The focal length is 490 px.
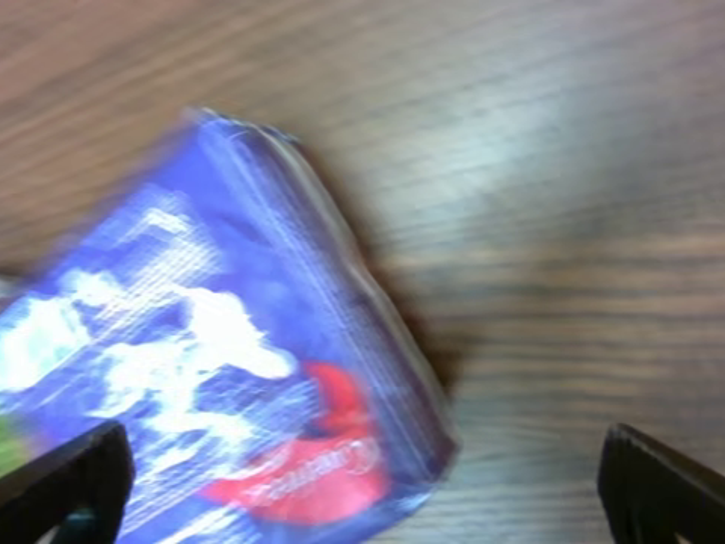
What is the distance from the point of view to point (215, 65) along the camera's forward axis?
0.609ft

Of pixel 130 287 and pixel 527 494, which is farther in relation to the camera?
pixel 527 494

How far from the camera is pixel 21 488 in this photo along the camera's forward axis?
6.7cm

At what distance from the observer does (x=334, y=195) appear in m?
0.179

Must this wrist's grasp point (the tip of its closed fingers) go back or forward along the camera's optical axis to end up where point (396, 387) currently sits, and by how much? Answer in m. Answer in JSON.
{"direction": "forward", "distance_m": 0.034}

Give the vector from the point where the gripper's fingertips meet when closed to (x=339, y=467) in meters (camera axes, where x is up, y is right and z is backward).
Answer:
(-0.018, -0.006, -0.036)

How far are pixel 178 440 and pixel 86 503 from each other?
2.55 inches

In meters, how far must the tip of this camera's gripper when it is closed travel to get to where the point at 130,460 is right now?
0.046

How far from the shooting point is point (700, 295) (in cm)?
15.0

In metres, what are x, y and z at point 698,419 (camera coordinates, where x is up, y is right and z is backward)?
(-0.047, 0.107, -0.155)

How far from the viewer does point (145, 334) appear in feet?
0.471

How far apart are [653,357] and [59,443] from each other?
194 mm

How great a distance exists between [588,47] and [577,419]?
12.0 centimetres

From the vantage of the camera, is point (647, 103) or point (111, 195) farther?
point (111, 195)

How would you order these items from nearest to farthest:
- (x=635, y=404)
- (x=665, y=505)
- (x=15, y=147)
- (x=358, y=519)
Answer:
(x=665, y=505), (x=358, y=519), (x=635, y=404), (x=15, y=147)

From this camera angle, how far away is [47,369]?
0.156m

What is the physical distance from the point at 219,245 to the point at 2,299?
123mm

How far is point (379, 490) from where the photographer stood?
5.02 inches

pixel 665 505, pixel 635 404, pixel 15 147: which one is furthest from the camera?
pixel 15 147

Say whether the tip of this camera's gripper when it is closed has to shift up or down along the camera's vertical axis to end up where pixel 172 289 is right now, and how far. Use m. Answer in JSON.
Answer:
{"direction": "up", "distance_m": 0.029}

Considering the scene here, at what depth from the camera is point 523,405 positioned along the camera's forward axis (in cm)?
17.0

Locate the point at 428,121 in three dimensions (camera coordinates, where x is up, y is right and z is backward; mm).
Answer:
(51, 22, -166)

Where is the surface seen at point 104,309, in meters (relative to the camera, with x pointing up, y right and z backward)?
(-0.011, -0.077, -0.147)

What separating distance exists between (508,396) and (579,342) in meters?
0.030

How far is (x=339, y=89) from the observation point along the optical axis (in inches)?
6.83

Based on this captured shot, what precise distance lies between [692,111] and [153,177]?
0.160m

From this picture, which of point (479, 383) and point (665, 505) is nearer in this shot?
point (665, 505)
